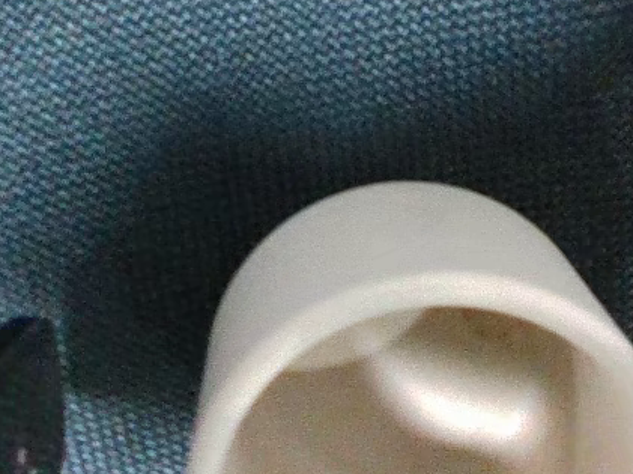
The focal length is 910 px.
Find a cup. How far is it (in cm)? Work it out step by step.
Location: (340, 270)
Endpoints: (209, 346), (632, 346)
Span in pixels = 632 - 209 = 423 px
Actual span ≈ 4.9 cm
Depth = focal length × actual span / span in pixels = 910 × 4.9 / 423 = 10.5 cm
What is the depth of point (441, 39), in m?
0.127
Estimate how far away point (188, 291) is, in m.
0.135
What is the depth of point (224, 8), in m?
0.124
